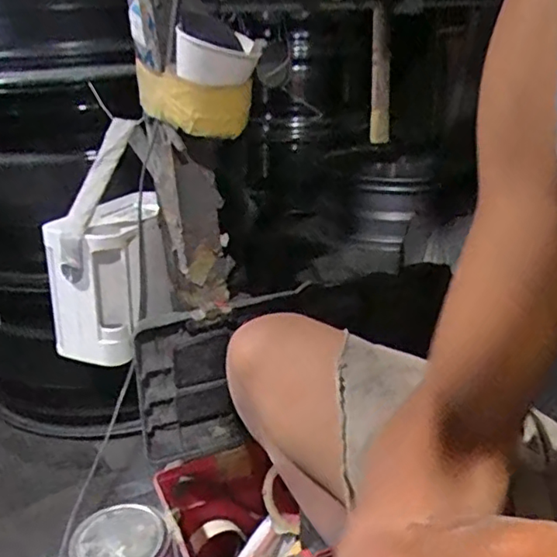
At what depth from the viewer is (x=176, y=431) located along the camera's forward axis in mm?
726

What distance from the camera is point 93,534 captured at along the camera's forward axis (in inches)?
25.30

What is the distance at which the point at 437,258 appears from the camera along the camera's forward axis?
1198 mm

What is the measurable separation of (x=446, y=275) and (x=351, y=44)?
1.006 meters

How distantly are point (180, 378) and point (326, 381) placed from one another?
234 millimetres

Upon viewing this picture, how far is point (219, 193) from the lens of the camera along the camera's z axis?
2.201ft

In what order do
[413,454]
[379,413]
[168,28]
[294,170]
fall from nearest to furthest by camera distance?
[413,454] → [379,413] → [168,28] → [294,170]

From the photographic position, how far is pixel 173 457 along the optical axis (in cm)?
72.3

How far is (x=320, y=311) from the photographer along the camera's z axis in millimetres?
707

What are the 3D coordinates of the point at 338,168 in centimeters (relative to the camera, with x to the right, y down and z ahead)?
(16.5, -30.2, 161.4)

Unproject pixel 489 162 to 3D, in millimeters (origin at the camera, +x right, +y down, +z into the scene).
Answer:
(103, -56, 286)

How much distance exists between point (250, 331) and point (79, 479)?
0.536m

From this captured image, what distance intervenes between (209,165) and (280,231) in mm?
904

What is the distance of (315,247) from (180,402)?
3.267 ft

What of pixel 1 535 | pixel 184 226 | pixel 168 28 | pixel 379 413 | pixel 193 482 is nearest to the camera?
pixel 379 413

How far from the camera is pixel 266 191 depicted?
5.043ft

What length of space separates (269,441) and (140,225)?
0.888 ft

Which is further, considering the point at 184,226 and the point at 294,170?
the point at 294,170

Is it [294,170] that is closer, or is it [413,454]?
[413,454]

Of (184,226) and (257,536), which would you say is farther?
(257,536)

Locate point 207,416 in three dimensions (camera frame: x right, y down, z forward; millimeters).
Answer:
(-89, 174, 738)

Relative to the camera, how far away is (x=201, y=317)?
0.638 m

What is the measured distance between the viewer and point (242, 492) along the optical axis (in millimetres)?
751
